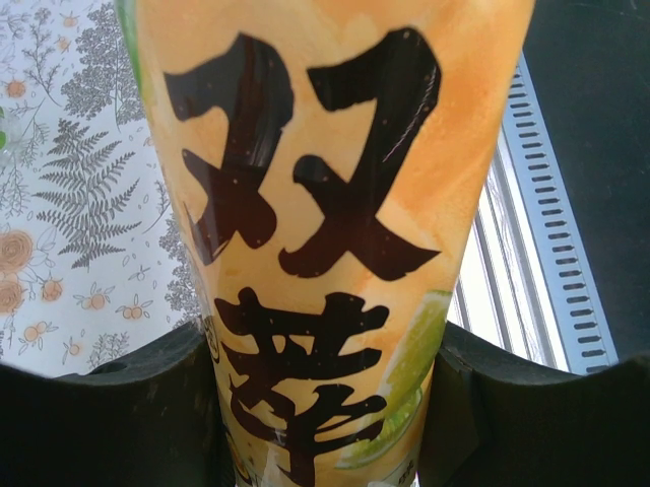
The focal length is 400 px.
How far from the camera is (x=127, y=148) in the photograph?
1.251 ft

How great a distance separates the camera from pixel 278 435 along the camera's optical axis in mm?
80

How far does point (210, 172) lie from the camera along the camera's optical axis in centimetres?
5.6

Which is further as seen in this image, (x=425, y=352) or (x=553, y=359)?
(x=553, y=359)

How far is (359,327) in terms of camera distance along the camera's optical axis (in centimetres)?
6.7

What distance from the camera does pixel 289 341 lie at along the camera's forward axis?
6.8cm

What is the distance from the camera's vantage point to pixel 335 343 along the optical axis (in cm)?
6.8

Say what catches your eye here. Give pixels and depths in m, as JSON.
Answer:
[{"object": "yellow-orange label", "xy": [325, 203], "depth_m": 0.056}]

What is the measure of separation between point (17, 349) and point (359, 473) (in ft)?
1.19

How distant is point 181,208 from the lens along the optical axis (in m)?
0.06

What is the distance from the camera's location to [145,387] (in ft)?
0.20

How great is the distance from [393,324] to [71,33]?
50.9 cm

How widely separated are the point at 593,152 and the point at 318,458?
0.40m

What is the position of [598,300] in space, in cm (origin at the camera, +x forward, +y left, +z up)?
(32.8, -23.1, -4.7)

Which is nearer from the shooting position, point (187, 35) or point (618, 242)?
point (187, 35)

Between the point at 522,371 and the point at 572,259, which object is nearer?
the point at 522,371

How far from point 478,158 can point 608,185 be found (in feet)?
1.25

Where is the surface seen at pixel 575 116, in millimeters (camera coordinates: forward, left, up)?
(374, -241, 122)
